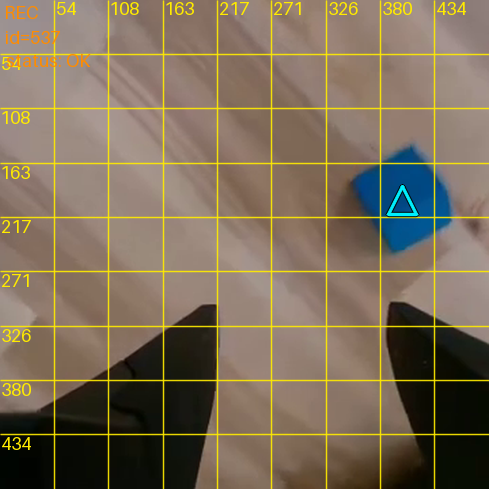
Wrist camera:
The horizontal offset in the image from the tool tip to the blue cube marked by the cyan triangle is 4.6 cm to the right.
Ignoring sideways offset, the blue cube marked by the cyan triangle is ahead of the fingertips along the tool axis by 8.3 cm.
